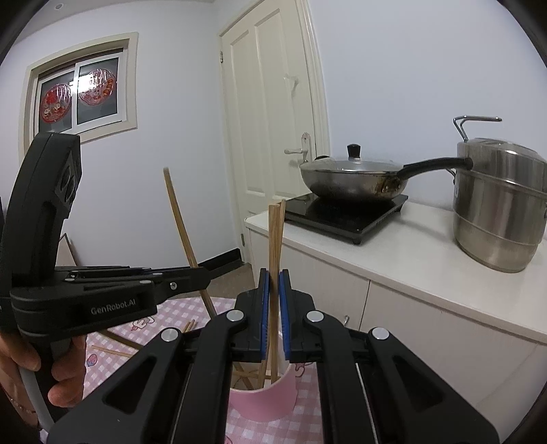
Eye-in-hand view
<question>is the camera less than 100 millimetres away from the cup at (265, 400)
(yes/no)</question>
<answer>no</answer>
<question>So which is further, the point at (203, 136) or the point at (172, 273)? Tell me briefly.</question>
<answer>Looks like the point at (203, 136).</answer>
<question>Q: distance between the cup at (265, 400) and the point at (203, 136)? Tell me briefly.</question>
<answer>I'd say 1649 millimetres.</answer>
